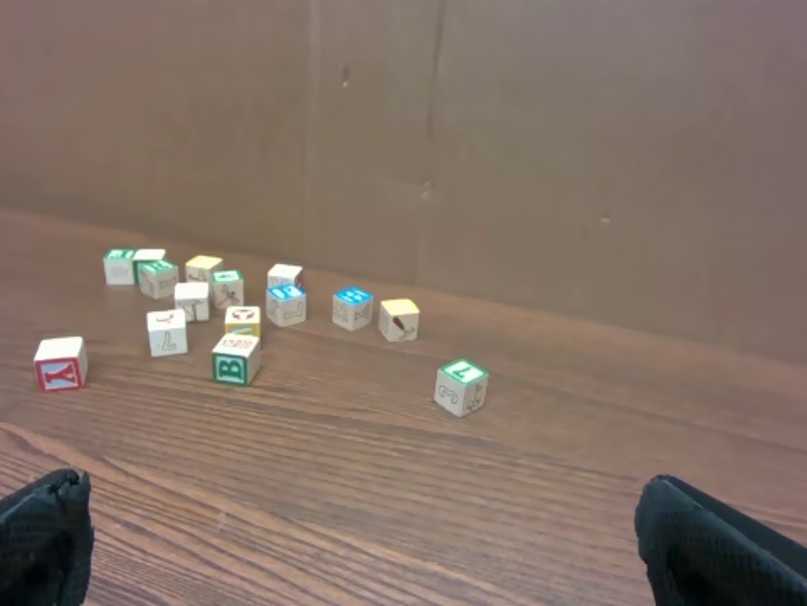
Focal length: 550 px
Operator: which object is closer to the fingertips, the wooden cube at 237,352 or the teal-faced cube at 353,302? just the name please.
Robot: The wooden cube.
Operator: Would the gripper's fingertips be past the small cube at 63,352 after a 370 millimeters push forward?
Robot: Yes.
Operator: In this wrist-camera shot, is the small cube at 63,352 to the right or the left of the wooden cube at 237,352?
Robot: Left.
